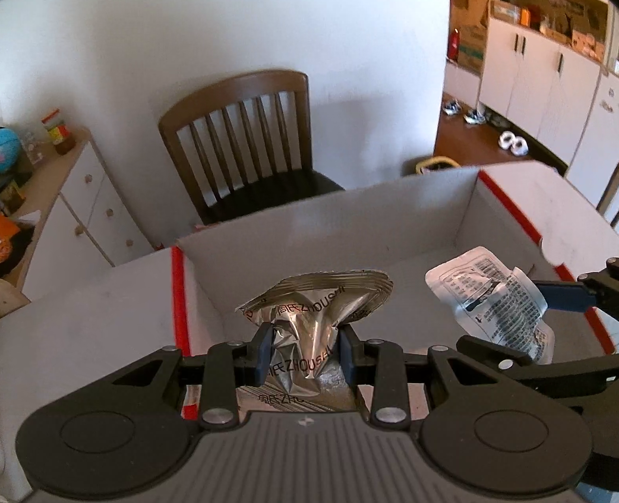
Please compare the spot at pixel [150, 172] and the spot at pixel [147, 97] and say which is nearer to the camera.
the spot at pixel [147, 97]

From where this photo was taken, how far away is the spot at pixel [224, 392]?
6.9 cm

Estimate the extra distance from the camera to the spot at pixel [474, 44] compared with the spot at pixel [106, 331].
144.1 cm

